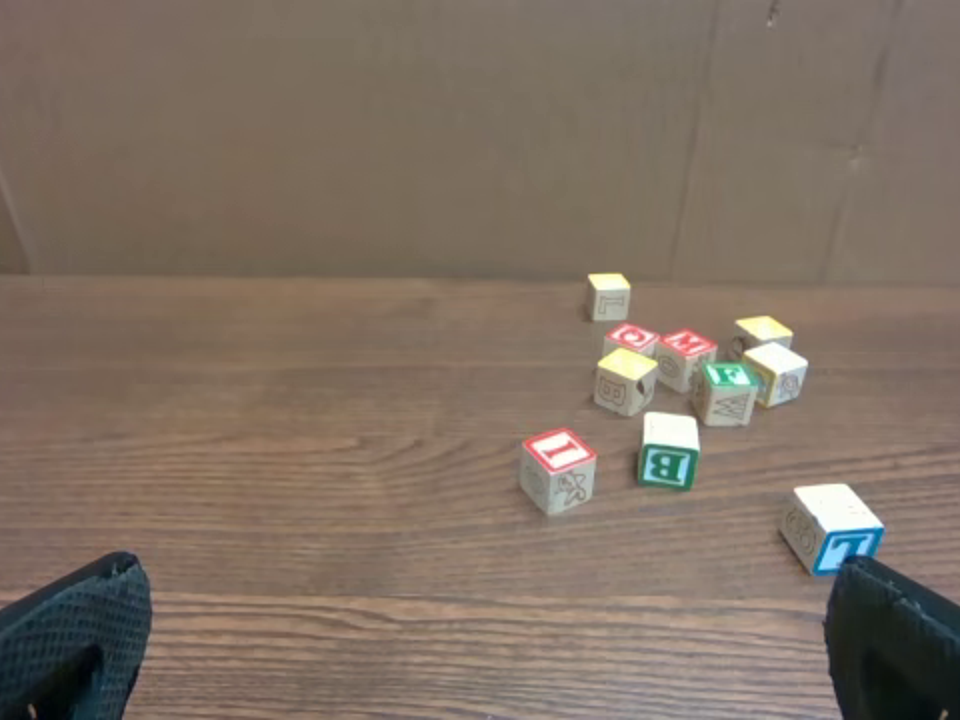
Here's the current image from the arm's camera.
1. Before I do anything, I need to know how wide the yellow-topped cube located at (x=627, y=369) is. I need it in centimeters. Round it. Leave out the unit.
4
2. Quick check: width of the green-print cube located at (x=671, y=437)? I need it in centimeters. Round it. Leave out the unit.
3
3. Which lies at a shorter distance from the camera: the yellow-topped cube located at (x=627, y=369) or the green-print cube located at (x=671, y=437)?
green-print cube
